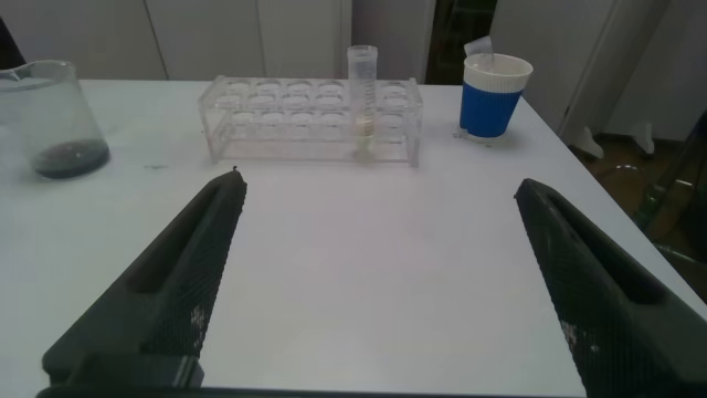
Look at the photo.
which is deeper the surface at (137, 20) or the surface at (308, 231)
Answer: The surface at (137, 20)
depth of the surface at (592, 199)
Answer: 14.6 inches
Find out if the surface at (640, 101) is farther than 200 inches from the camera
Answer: No
